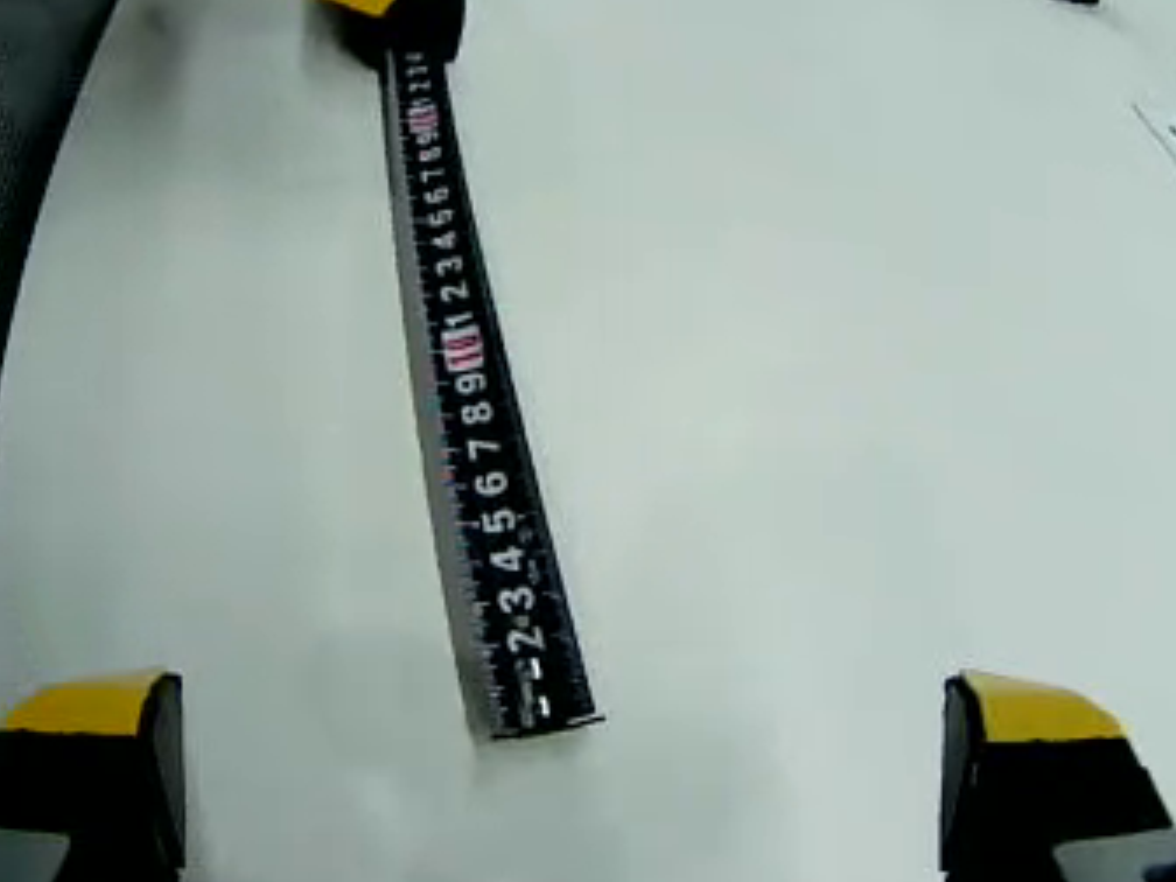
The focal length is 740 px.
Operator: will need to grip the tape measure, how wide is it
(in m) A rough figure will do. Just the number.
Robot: 0.03
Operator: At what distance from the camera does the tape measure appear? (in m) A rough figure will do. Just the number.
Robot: 0.16
